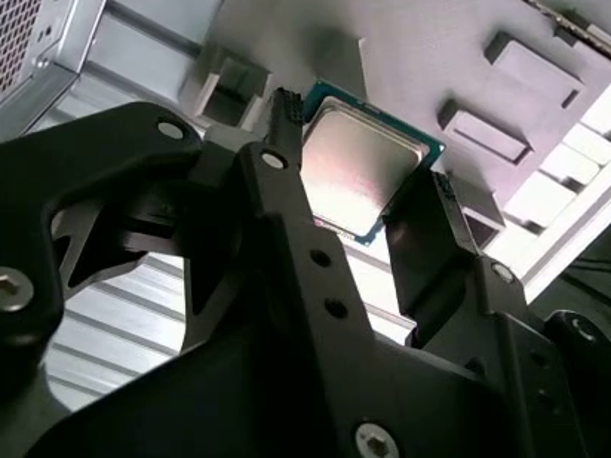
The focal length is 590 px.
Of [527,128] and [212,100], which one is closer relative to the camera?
[212,100]

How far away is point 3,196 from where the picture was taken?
0.256ft

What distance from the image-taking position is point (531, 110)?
346mm

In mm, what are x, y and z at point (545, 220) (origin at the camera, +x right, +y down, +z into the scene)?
(166, -6, 403)

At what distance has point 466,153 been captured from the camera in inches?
14.36

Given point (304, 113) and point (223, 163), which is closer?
point (223, 163)

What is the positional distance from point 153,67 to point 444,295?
0.27 metres

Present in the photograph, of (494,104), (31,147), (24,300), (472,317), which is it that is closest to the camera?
(24,300)

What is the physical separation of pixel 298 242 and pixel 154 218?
3.2 centimetres

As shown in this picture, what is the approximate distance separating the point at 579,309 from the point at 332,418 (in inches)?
66.72

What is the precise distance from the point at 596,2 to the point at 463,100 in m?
0.09

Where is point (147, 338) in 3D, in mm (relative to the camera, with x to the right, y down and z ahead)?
(-126, 87, 473)

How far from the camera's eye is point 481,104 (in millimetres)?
345

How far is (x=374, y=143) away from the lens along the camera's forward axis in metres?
0.15

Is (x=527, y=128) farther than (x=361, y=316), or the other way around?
(x=527, y=128)

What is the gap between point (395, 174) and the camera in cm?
15.2

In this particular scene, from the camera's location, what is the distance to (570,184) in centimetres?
38.9

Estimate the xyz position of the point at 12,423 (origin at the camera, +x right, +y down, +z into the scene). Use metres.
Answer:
(-0.032, 0.021, 0.064)

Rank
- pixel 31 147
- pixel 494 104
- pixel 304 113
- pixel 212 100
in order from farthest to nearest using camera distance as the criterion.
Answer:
pixel 494 104
pixel 212 100
pixel 304 113
pixel 31 147

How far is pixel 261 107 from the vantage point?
0.34 metres

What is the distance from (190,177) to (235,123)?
219 mm

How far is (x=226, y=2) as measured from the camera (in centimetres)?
31.5

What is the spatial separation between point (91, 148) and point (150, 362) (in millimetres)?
423
